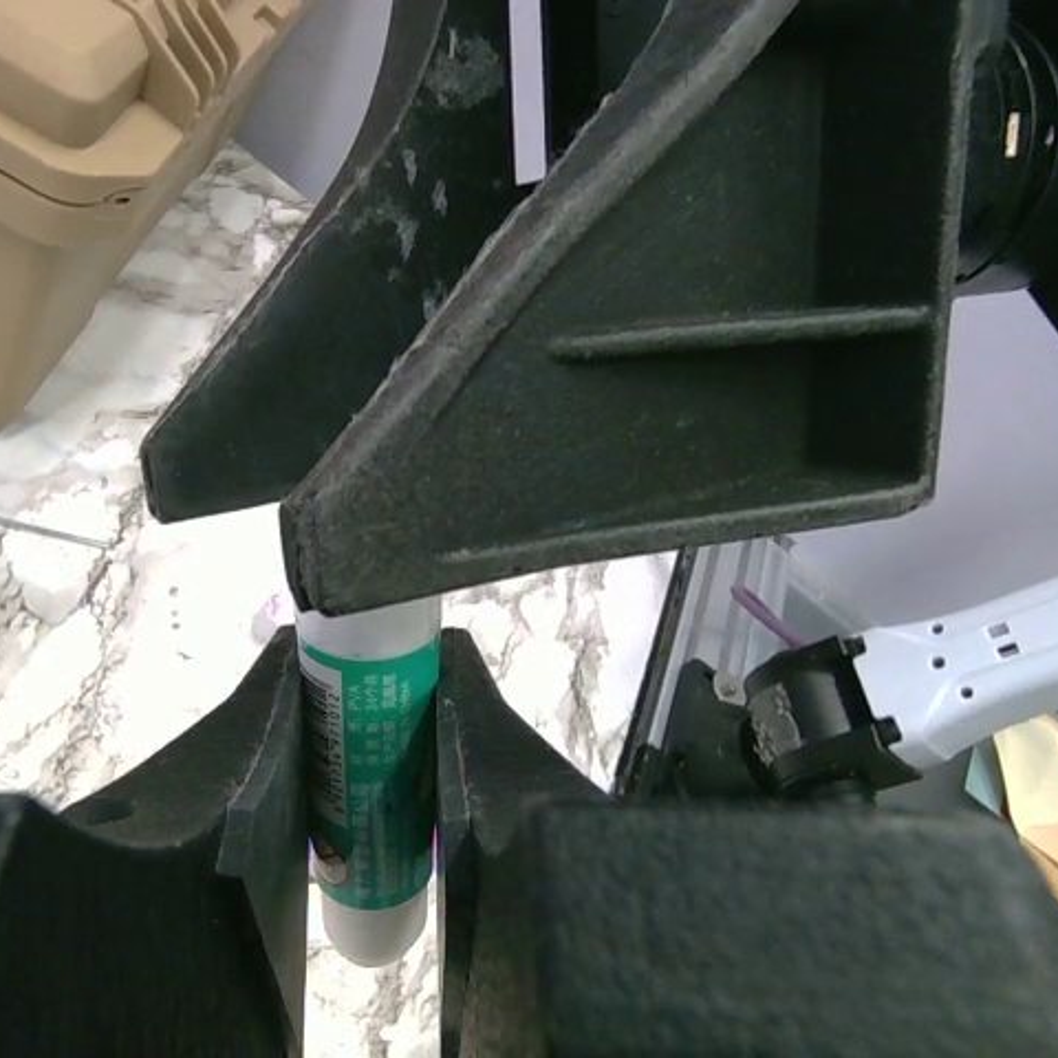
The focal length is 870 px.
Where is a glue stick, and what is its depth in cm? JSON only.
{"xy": [371, 662], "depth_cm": 10.6}
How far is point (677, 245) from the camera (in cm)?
9.8
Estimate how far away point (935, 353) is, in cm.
10.3
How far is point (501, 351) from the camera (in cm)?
8.9
